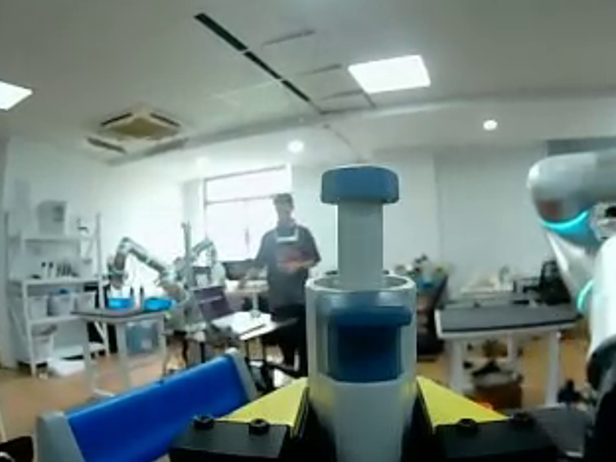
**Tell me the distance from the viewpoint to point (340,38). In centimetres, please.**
I'd say 276 centimetres.

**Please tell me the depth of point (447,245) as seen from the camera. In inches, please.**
That's 207 inches.

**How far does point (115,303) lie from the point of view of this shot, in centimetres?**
Close to 359 centimetres.

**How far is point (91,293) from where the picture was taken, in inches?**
I'd say 183 inches.

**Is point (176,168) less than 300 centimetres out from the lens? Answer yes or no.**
no

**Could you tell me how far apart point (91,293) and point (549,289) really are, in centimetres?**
approx 548 centimetres

